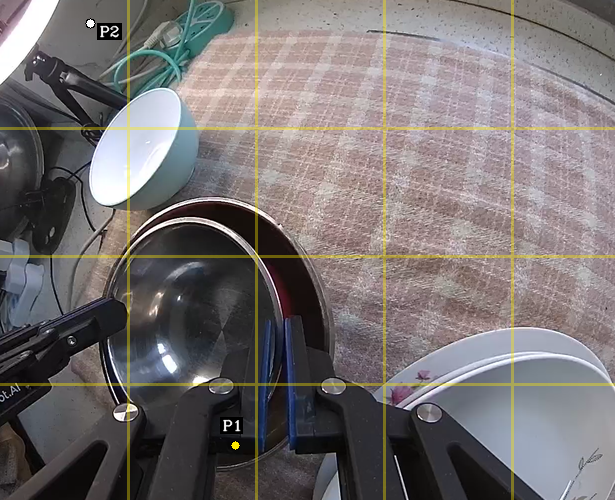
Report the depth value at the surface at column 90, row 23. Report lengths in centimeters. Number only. 29.0
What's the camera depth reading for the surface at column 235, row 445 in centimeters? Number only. 6.3
